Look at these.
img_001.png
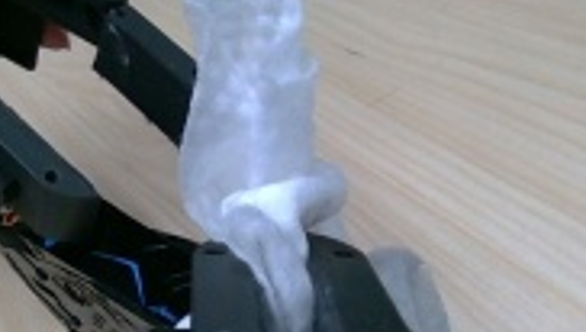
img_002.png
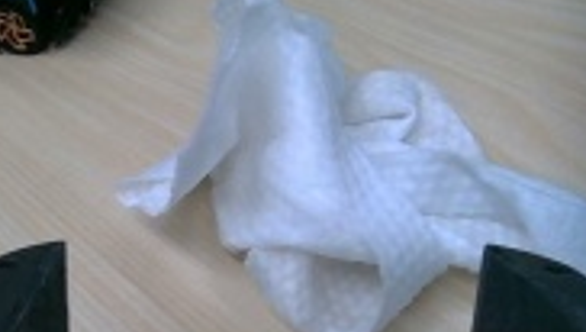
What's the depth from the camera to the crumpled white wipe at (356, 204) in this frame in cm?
15.5 cm
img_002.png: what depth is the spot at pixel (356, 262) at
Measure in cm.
16.5 cm
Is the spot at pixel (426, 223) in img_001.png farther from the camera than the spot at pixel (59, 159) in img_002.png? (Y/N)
Y
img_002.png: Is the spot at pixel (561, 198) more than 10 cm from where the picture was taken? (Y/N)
Y
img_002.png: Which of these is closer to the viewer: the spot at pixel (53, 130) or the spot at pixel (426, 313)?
The spot at pixel (426, 313)
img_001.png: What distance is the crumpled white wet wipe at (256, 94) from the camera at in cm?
10.5 cm
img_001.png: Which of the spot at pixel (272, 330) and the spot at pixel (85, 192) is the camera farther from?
The spot at pixel (85, 192)
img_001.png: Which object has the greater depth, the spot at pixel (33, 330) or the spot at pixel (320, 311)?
The spot at pixel (33, 330)
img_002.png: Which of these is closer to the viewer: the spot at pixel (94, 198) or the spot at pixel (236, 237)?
The spot at pixel (236, 237)
